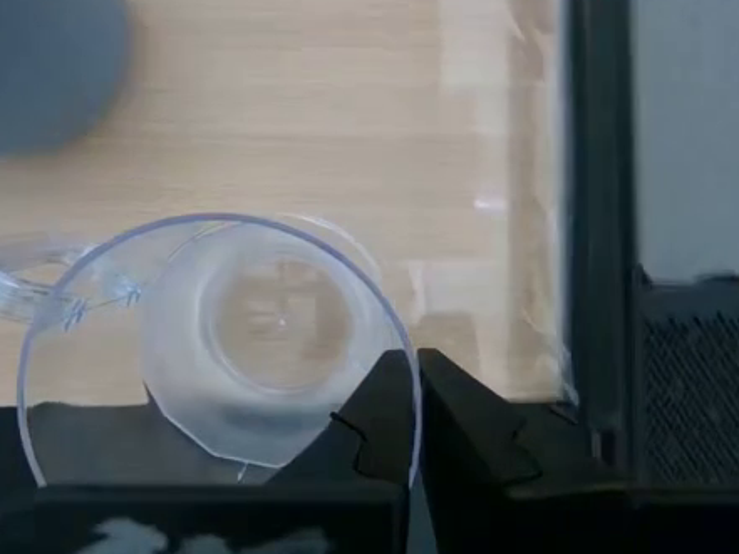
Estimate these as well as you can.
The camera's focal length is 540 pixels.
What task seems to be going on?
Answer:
The gripper seems to be handling a clear plastic container, perhaps to pick it up or put it down.
which is deeper the spot at pixel x=654, y=203 or the spot located at x=247, y=335
Answer:
spot at pixel x=654, y=203
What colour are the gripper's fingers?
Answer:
Black
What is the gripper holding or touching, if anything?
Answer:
A clear plastic container, it seems
What's the depth of the spot at pixel x=324, y=350 in this frame, in inches? Digits only.
Answer:
6.9
